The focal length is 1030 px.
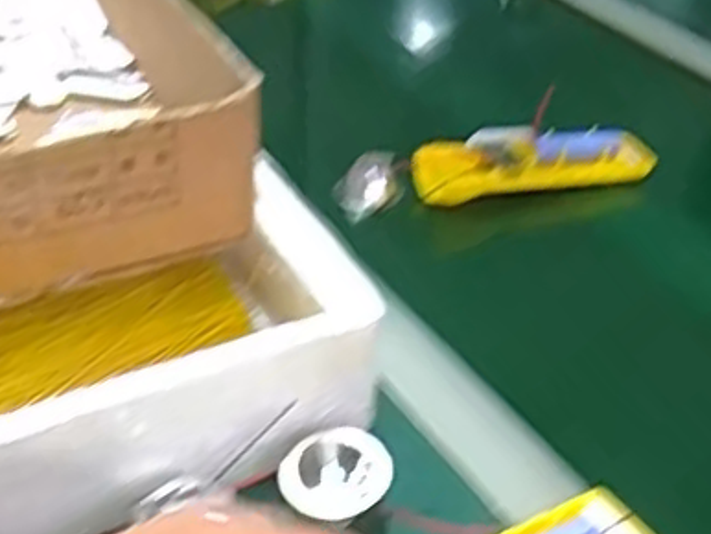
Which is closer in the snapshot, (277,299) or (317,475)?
(317,475)

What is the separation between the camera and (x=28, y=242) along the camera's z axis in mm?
440

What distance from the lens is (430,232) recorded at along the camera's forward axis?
2.319ft

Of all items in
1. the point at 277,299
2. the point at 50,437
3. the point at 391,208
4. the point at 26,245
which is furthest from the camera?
the point at 391,208

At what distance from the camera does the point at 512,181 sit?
27.03 inches

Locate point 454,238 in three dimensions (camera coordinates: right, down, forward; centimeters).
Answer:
(6.7, -1.9, 70.5)

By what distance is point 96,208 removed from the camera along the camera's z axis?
446 millimetres

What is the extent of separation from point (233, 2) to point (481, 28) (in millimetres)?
359

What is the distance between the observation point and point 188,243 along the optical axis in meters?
0.482

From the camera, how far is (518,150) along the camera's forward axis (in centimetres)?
69.6

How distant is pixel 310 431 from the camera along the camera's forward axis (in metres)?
0.467

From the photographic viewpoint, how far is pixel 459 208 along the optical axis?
691mm

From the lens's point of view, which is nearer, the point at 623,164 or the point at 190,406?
the point at 190,406

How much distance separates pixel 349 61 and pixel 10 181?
3.121 feet

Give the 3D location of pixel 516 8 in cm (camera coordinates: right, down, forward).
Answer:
(18.8, -30.0, 121.6)

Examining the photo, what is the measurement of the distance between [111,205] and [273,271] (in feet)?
0.304

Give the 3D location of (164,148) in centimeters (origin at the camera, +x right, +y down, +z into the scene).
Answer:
(-8.2, -5.1, 44.2)

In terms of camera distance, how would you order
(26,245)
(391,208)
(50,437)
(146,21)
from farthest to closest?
(391,208)
(146,21)
(26,245)
(50,437)

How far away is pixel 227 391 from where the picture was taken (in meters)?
0.430

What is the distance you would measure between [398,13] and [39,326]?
874 millimetres

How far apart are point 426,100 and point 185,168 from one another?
34.74 inches

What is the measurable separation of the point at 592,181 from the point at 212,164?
33.4 centimetres

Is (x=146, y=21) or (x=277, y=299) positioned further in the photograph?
(x=146, y=21)
